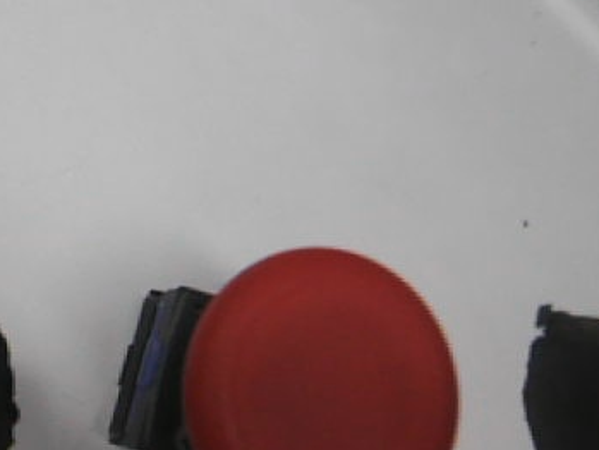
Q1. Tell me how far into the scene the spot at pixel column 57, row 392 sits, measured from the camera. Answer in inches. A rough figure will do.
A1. ~7 in

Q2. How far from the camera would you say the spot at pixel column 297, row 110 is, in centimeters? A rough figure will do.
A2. ~20 cm

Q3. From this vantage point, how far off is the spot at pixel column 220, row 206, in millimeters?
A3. ~189 mm

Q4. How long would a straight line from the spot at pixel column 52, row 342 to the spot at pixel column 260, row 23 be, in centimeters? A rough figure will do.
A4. ~9 cm

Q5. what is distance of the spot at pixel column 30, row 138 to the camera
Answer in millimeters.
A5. ~178 mm

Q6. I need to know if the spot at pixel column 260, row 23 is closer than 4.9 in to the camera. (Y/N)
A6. N

